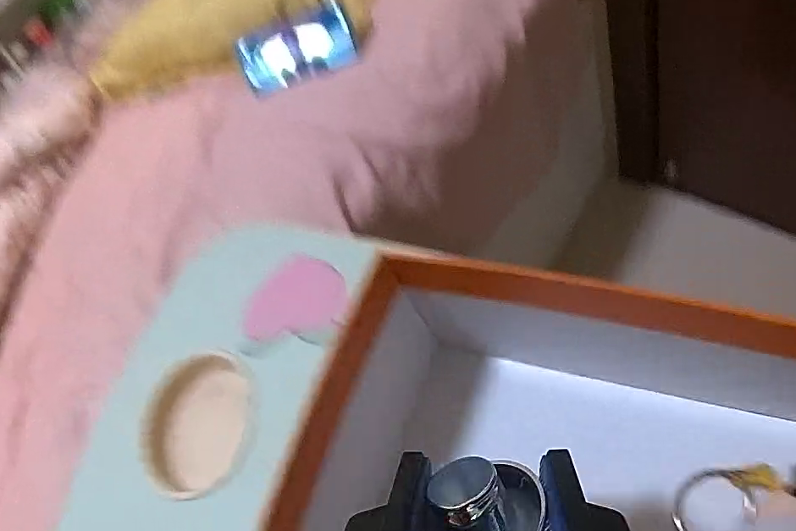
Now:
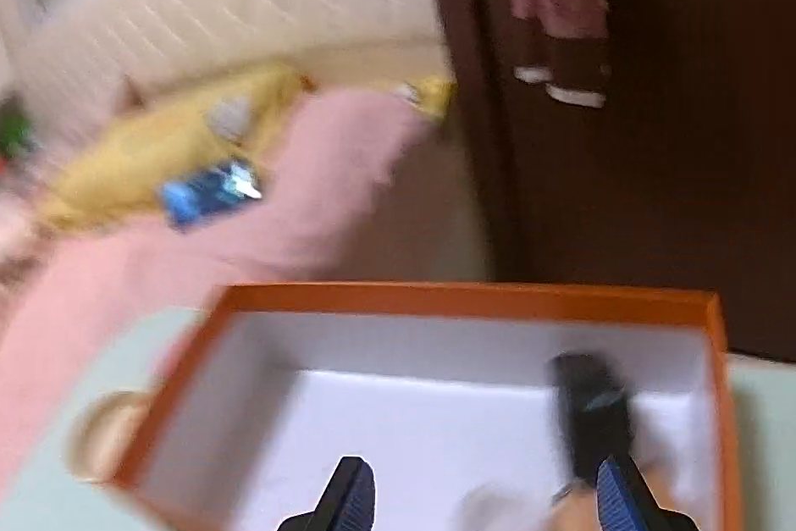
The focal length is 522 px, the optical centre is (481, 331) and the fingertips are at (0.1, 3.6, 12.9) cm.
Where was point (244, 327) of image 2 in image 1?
[405, 306]
